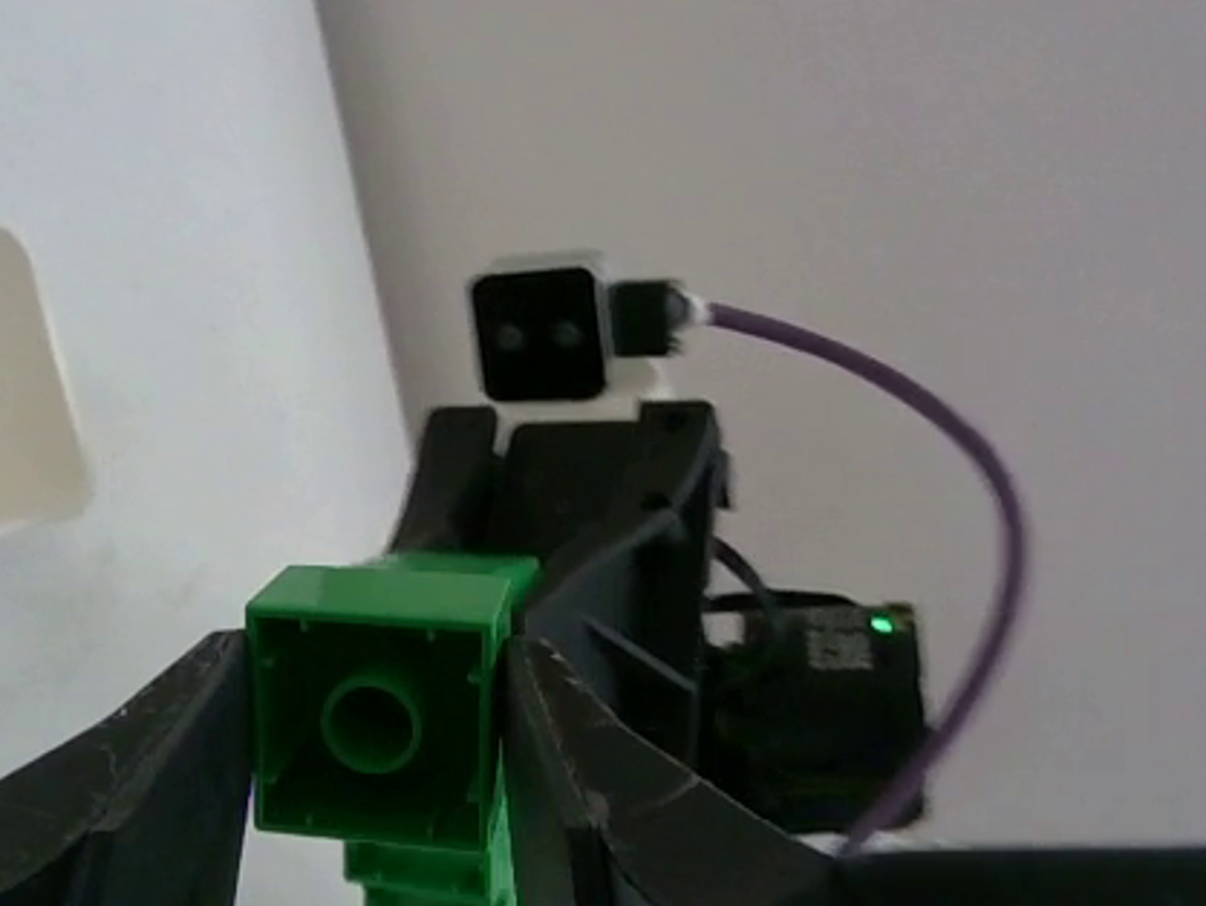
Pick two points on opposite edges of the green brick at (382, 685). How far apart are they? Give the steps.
Real size: about 3.9 cm
Endpoints: (368, 839), (394, 558)
Apparent size = sqrt((394 - 368)^2 + (839 - 558)^2) = 282 px
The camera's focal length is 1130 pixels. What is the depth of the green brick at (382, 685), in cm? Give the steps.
Distance from the camera = focal length * real size / apparent size = 1130 * 3.9 / 282 = 15.6 cm
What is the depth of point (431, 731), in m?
0.151
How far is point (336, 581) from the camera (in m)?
0.157
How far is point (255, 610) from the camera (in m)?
0.148
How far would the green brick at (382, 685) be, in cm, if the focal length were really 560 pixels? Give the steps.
Distance from the camera = focal length * real size / apparent size = 560 * 3.9 / 282 = 7.7 cm
